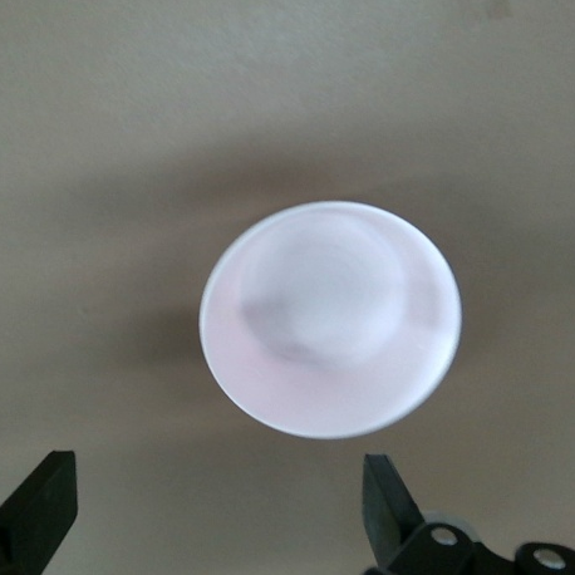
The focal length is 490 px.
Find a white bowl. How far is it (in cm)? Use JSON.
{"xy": [330, 318], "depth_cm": 27.6}
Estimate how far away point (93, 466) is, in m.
0.31
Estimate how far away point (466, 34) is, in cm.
22.6
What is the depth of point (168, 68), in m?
0.23
